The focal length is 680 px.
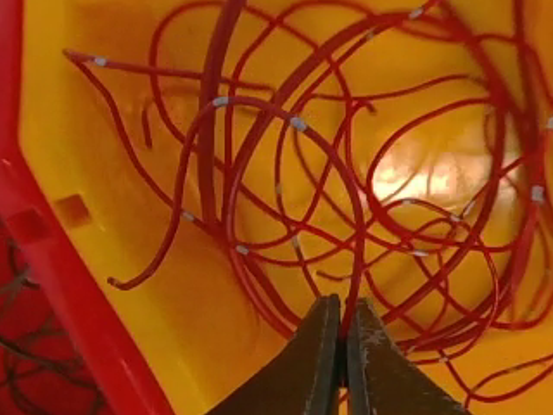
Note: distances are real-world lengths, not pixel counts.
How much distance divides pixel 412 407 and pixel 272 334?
0.133 meters

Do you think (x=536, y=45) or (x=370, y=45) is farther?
(x=370, y=45)

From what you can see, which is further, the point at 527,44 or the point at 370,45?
the point at 370,45

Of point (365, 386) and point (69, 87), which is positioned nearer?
point (365, 386)

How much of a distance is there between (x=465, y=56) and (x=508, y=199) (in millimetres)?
47

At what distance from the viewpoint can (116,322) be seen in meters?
0.154

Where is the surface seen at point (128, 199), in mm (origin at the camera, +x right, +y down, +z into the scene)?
(-33, -2, 156)

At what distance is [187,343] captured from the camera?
16.2 cm

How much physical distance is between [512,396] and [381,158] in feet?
0.269

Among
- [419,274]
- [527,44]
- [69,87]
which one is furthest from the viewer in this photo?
[419,274]

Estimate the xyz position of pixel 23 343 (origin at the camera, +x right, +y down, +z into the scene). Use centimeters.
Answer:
(-8.5, 4.6, 23.8)

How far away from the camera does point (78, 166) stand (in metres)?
0.142

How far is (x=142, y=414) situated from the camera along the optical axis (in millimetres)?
163

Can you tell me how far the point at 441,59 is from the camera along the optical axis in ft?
0.628

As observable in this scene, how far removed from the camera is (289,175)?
8.28 inches

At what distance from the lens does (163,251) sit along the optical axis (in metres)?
0.163

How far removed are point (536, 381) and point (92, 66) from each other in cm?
14.8

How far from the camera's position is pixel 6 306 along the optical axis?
0.712 ft

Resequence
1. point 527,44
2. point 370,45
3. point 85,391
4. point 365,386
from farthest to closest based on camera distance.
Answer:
point 85,391 → point 370,45 → point 527,44 → point 365,386

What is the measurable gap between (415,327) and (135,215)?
11.0 cm

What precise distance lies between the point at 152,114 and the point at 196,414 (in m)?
0.075

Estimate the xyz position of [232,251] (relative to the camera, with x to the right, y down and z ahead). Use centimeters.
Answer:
(-1.2, 1.2, 19.3)

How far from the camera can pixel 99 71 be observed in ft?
0.520
